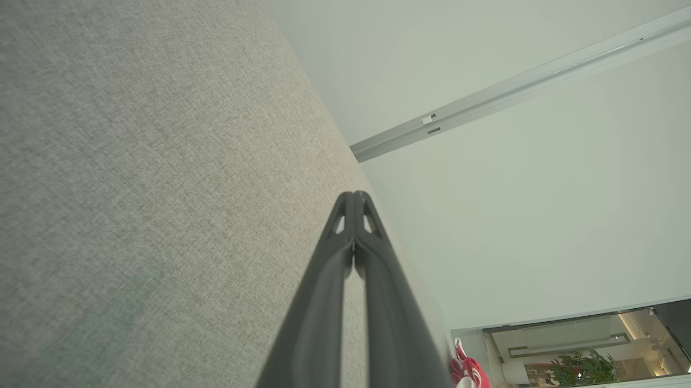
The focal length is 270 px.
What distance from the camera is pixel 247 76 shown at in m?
0.237

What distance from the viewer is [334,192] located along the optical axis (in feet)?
1.027

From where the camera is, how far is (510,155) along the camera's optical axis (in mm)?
688

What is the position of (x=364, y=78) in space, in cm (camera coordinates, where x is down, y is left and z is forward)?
(-26.4, -4.4, 64.4)

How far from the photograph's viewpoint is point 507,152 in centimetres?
68.4

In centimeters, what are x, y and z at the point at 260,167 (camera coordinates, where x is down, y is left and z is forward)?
(-1.5, 6.9, 21.2)

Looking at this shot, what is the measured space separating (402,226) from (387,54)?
554mm

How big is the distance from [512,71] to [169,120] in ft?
2.158

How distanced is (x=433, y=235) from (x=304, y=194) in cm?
75.0

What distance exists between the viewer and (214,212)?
0.534ft

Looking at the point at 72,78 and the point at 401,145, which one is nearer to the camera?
the point at 72,78

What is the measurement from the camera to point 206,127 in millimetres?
176

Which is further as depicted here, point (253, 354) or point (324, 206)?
point (324, 206)

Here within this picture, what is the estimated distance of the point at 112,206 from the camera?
117 millimetres

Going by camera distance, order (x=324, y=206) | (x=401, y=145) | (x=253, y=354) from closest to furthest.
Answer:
(x=253, y=354), (x=324, y=206), (x=401, y=145)

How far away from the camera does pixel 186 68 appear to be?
0.176 metres

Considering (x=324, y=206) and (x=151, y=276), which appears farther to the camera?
(x=324, y=206)

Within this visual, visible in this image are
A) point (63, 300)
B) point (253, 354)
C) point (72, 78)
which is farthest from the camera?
point (253, 354)

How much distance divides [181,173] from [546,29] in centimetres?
67.6

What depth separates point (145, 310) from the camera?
117mm

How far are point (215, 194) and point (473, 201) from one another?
78.2 centimetres

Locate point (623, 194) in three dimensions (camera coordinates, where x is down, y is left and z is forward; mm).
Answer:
(22, -760, 690)

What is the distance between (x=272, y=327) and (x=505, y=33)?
0.651 m
